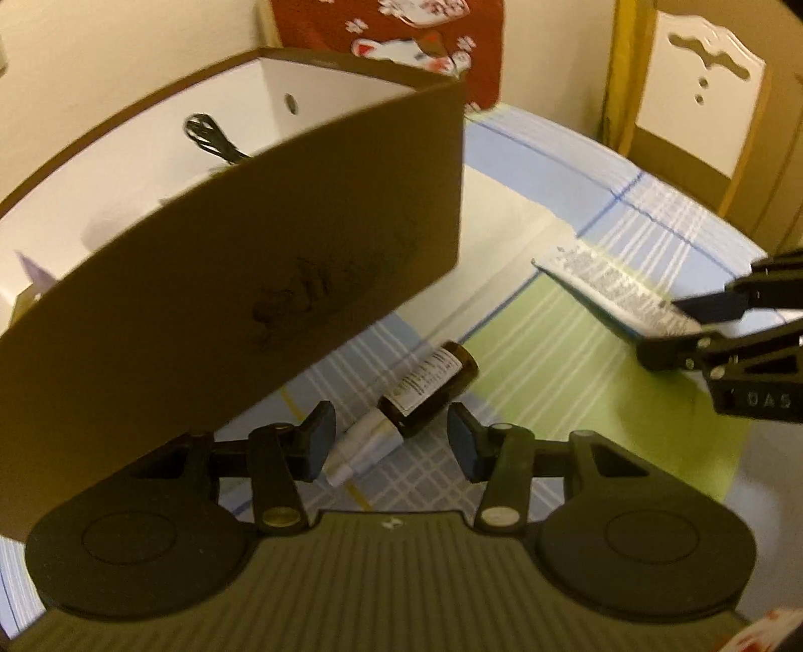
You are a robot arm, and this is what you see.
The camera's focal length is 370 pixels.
To get to the brown cardboard box near (x=235, y=286), must the small dark bottle near (x=405, y=408) move right or left in the picture?
left
So the gripper opens to 5 cm. Is the small dark bottle near (x=405, y=408) too wide for it?
no
To bring the small dark bottle near (x=405, y=408) over to the brown cardboard box near (x=235, y=286), does the robot need to move it down or up in the image?
up
